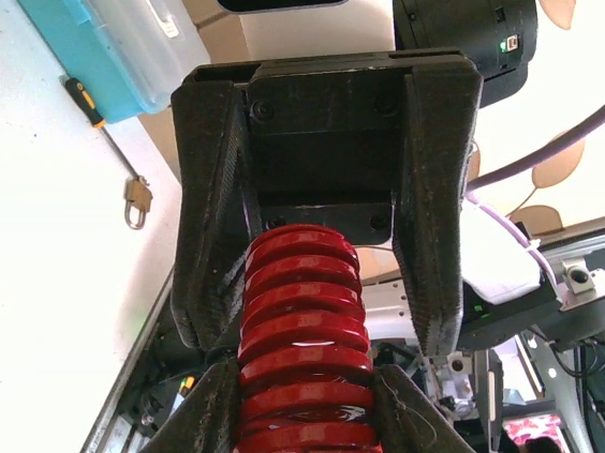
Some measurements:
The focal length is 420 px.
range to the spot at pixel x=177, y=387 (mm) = 516
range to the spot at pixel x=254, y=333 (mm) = 90
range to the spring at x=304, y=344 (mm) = 86
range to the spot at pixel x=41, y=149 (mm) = 444
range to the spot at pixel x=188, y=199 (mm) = 110
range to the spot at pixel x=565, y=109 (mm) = 622
